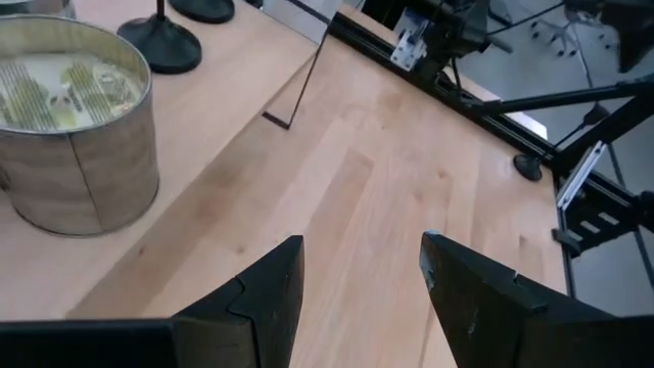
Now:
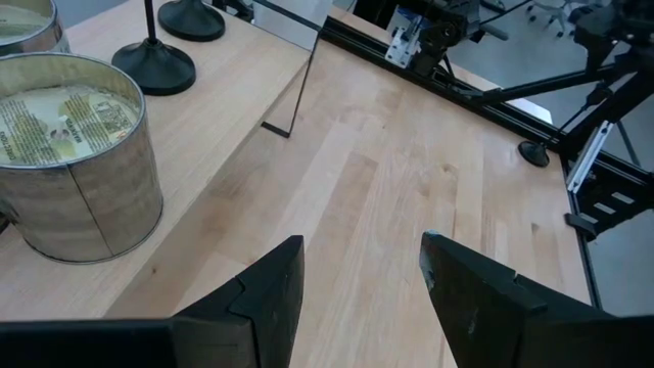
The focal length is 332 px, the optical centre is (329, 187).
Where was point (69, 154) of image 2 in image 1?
[69, 123]
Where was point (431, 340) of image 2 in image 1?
[413, 343]
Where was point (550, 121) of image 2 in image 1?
[545, 136]
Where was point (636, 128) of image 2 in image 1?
[625, 151]
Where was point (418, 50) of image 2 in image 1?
[423, 54]
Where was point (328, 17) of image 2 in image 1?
[337, 13]
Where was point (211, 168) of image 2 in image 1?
[210, 152]
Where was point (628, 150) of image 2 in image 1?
[616, 172]
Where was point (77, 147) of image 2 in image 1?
[77, 117]
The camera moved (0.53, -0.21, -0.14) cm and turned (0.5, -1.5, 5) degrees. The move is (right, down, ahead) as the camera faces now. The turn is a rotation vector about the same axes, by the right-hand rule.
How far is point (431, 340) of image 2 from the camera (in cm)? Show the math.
Same point in image 1: (413, 343)
Lens distortion: small
Corrected for the turn = (413, 343) rotated by (-0.5, 1.5, -5) degrees = (436, 339)
Disparity in x = 436 - 431 = 5 px, too small to triangulate
Estimated depth ≈ 38.5 cm
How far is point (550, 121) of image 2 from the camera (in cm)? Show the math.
Same point in image 1: (545, 136)
Lens distortion: small
Corrected for the turn = (545, 136) rotated by (-0.5, 1.5, -5) degrees = (552, 119)
Disparity in x = 552 - 550 = 2 px, too small to triangulate
Estimated depth ≈ 78.9 cm
